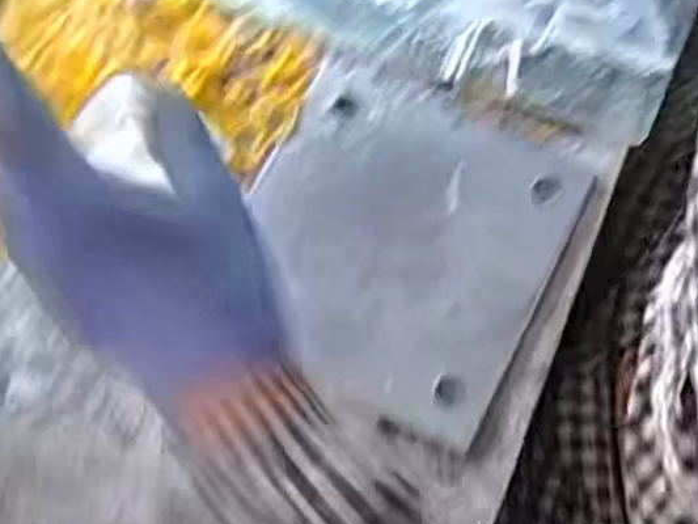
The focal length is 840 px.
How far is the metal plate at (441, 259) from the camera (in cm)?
51.2
